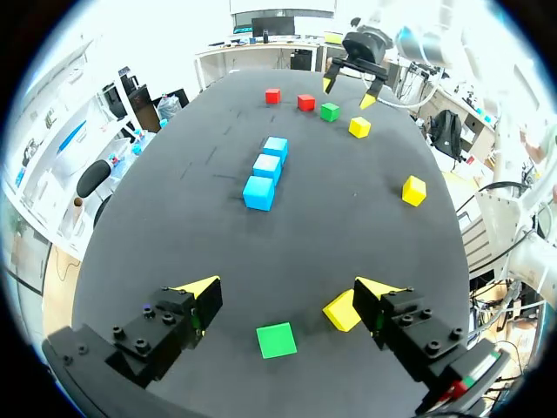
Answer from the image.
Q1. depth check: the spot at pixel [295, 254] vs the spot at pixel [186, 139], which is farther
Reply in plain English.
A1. Given the spot at pixel [295, 254] and the spot at pixel [186, 139], the farther one from the lens is the spot at pixel [186, 139].

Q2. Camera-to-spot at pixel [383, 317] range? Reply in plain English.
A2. The spot at pixel [383, 317] sits 63 millimetres from the camera.

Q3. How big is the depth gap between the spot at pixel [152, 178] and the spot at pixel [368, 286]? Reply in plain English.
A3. The offset in depth of the spot at pixel [152, 178] relative to the spot at pixel [368, 286] is 185 millimetres.

